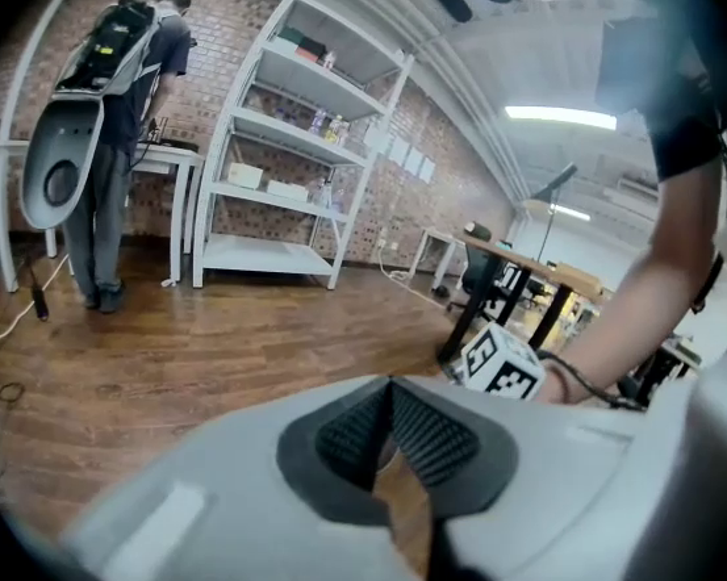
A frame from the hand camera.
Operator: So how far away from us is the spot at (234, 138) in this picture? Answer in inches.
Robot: 44.3
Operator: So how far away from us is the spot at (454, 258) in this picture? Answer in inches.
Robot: 131.5
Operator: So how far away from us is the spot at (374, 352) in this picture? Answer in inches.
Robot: 41.4
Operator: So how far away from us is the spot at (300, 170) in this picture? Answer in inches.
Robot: 59.4
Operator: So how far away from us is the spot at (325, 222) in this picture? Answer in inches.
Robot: 74.2
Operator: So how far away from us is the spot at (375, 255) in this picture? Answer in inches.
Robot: 95.8
